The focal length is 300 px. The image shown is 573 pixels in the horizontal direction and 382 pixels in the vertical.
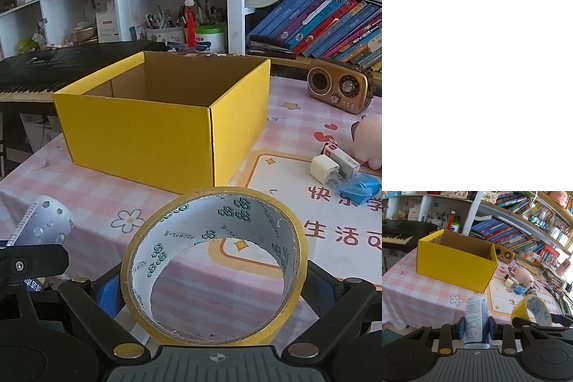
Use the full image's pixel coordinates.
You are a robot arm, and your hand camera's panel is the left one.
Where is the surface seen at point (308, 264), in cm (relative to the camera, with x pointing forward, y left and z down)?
(11.2, -4.8, 3.0)

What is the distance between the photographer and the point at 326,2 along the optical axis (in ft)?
1.93

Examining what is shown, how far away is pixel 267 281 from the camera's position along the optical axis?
0.843 ft

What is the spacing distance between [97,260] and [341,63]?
0.55 m

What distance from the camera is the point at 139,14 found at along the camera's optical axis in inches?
35.54

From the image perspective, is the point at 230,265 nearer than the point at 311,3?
Yes

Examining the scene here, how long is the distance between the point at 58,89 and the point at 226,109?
0.61 m

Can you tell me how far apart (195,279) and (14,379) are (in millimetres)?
249

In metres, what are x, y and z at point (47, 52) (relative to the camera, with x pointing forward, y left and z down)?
(0.959, 0.564, -0.530)

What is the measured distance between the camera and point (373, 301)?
0.07 m

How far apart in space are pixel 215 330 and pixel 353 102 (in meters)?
0.47

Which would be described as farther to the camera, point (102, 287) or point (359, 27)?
point (359, 27)

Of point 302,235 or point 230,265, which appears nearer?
point 302,235

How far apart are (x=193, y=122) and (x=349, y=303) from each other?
23.9cm

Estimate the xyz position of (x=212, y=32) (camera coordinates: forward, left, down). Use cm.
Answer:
(76.6, -5.5, -45.4)

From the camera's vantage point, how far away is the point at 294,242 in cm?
12.0

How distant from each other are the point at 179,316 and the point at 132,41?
2.621ft

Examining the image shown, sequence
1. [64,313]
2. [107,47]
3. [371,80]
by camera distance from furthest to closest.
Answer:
[107,47]
[371,80]
[64,313]

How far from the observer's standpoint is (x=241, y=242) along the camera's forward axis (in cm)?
29.5

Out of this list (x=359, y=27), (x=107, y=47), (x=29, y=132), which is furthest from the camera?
(x=29, y=132)

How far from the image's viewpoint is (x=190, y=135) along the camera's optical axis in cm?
29.5

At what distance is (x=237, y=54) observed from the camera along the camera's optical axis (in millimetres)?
705

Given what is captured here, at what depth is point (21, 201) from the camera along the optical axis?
1.247ft
